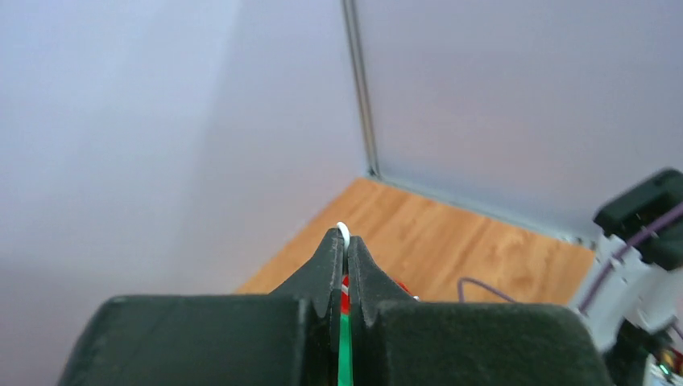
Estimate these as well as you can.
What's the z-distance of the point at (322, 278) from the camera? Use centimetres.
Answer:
9.1 centimetres.
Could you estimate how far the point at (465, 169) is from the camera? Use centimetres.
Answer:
100.6 centimetres.
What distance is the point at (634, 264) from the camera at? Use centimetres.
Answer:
38.5 centimetres.
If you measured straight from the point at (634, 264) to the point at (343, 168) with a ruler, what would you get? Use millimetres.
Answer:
828 millimetres.
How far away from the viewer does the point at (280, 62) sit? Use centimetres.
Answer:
82.0 centimetres.
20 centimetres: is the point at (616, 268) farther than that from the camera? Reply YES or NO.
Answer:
YES.
